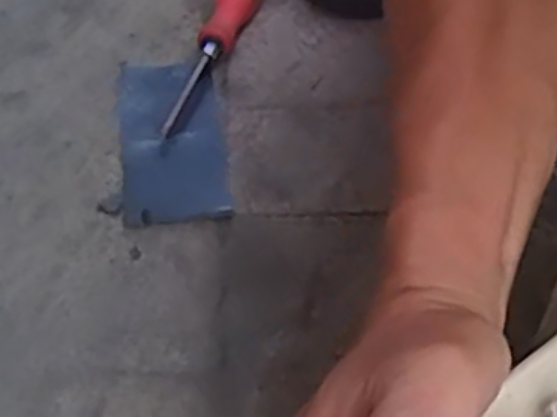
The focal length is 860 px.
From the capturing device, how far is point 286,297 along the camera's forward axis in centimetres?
49.3

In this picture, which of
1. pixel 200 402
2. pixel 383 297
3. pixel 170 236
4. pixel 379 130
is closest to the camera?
pixel 383 297

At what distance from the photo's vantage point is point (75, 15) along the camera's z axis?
667mm

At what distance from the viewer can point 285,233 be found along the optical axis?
1.717ft

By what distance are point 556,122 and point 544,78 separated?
0.057 feet

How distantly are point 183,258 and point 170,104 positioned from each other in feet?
0.42

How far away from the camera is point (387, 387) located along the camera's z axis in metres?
0.24

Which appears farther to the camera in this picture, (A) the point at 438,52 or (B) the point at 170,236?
(B) the point at 170,236

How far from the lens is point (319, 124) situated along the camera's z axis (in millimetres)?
587

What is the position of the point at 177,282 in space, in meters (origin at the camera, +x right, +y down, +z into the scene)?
(-0.058, 0.042, 0.495)

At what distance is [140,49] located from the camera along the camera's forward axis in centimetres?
63.7

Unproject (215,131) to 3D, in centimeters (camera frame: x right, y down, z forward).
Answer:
(-4.3, -5.2, 58.2)

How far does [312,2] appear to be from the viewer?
67.0 centimetres

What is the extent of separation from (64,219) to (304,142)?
0.542ft

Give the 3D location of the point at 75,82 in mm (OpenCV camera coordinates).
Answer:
(-146, -90, 607)

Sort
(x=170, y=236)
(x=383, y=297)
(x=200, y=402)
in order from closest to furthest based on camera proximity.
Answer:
1. (x=383, y=297)
2. (x=200, y=402)
3. (x=170, y=236)

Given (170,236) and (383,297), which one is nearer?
(383,297)

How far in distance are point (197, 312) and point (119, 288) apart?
47mm

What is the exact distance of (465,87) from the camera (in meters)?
0.32

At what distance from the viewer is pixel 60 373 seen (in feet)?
1.48

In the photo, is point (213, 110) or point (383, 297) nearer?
point (383, 297)

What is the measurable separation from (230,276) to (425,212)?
0.710 ft

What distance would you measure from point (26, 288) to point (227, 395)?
0.13 m
